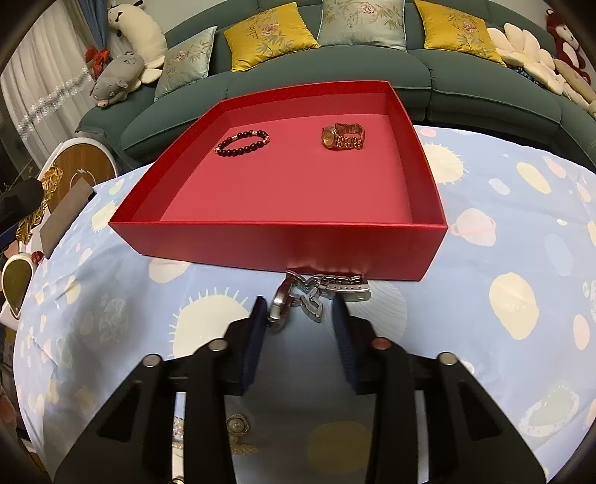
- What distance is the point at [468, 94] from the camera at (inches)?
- 18.3 in from the camera.
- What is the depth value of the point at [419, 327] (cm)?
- About 10.5 cm.
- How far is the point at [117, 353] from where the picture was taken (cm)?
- It's 12.9 cm away.
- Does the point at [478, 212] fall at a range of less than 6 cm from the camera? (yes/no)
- no
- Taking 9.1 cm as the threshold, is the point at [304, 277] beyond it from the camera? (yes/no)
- yes
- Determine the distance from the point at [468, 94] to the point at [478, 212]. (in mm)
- Roughly 696 mm in a straight line.
